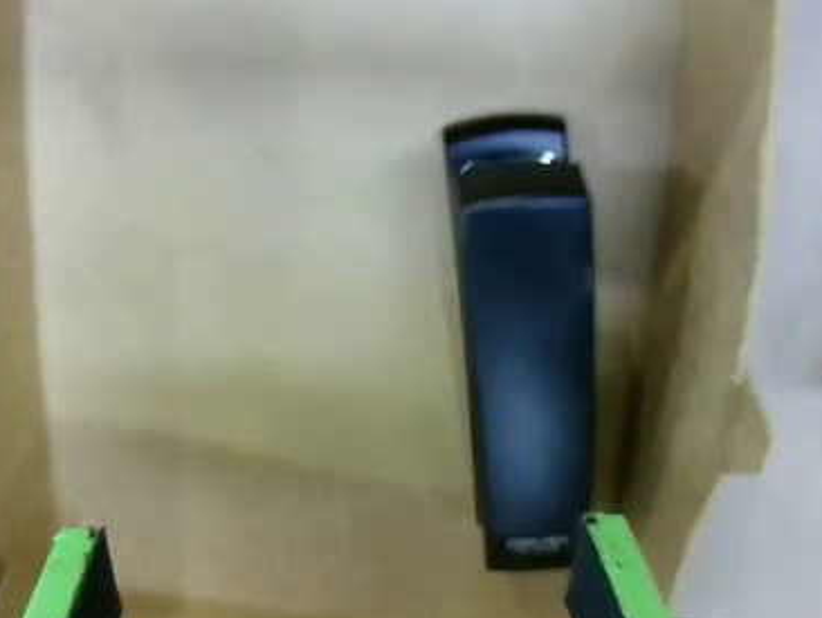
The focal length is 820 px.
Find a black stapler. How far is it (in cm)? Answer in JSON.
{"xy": [519, 207], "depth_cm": 15.6}
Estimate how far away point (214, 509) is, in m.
0.261
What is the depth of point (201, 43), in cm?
21.4
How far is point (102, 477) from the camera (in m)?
0.265
